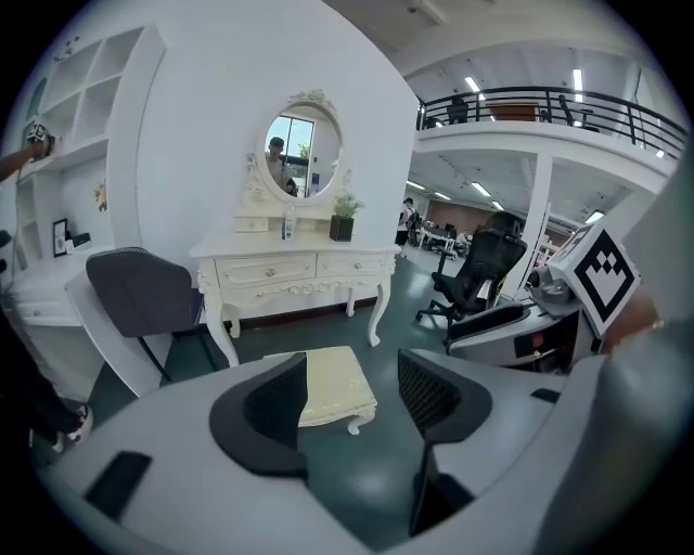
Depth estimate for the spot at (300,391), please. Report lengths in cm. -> The spot at (300,391) sits about 7.8 cm away.
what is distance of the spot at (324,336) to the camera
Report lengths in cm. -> Roughly 119.6 cm from the viewpoint.
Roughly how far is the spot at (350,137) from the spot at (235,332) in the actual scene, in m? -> My estimate is 1.536 m.
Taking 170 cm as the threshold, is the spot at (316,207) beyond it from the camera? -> no
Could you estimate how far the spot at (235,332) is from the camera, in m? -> Depth: 0.988 m.
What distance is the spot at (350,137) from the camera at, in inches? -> It's roughly 34.3 in from the lens.
